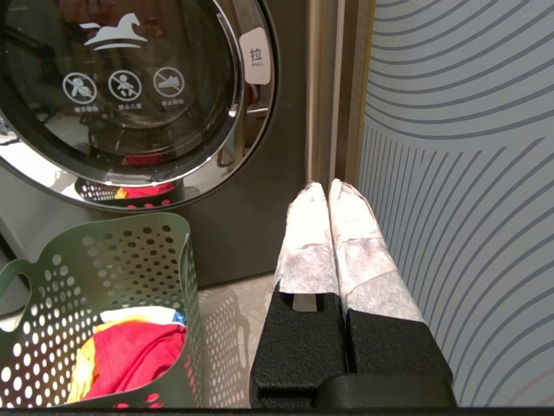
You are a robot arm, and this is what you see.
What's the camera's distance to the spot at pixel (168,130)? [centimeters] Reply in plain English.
I'd say 72.3 cm.

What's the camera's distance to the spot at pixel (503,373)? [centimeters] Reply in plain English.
I'd say 25.7 cm.

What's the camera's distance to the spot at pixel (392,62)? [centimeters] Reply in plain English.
I'd say 29.4 cm.

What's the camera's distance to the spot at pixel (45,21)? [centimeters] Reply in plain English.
I'd say 58.7 cm.

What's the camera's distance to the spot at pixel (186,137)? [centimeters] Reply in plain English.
I'd say 73.8 cm.

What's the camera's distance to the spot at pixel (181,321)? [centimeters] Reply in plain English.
I'd say 86.2 cm.

